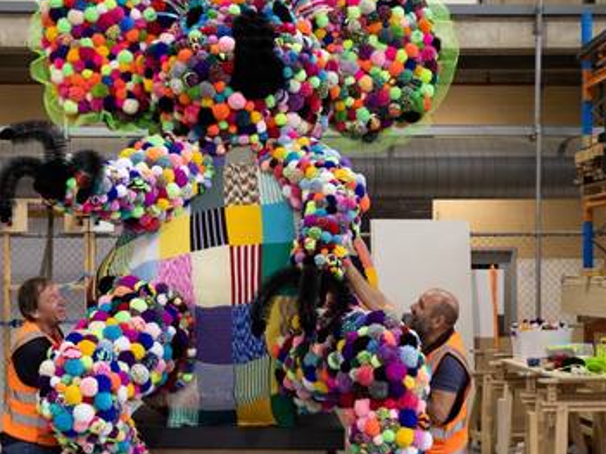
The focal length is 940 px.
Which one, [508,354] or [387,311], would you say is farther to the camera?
[508,354]

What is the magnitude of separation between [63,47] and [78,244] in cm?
614

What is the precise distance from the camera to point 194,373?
12.1ft

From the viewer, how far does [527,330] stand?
23.9 feet

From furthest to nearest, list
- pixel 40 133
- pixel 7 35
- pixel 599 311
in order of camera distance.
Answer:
pixel 7 35, pixel 599 311, pixel 40 133

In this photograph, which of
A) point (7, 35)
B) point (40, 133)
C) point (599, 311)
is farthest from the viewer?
point (7, 35)

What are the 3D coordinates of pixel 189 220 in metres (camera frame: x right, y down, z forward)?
(-0.45, -0.03, 3.68)

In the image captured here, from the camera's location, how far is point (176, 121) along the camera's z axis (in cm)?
373

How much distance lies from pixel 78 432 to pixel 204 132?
4.14 feet

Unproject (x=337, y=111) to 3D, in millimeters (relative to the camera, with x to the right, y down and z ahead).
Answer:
(135, -459, 3794)

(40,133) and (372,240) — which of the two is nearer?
(40,133)

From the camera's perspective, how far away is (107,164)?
3441 millimetres

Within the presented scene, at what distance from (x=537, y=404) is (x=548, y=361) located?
0.88m

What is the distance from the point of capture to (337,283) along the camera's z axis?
3365mm

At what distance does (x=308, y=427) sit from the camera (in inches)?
153

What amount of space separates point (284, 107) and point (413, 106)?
1.82 ft

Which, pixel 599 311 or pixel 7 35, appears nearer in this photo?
pixel 599 311

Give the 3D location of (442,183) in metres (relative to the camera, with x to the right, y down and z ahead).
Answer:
(1.26, -0.39, 8.62)

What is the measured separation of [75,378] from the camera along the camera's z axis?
10.3ft

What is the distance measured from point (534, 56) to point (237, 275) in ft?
23.7

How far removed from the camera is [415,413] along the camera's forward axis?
3.10 m

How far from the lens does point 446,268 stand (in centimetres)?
812

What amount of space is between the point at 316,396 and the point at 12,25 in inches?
269
